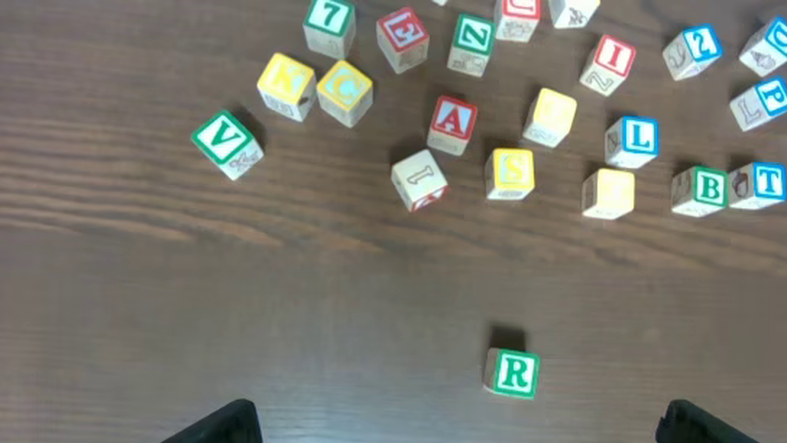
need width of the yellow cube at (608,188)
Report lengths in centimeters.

Close to 3.9 centimeters.

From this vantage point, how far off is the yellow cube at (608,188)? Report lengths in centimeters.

The depth is 35.6 centimeters.

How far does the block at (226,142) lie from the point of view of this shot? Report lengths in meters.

Roughly 0.316 meters.

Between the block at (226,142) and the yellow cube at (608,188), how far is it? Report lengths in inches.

Straight line: 10.8 inches.

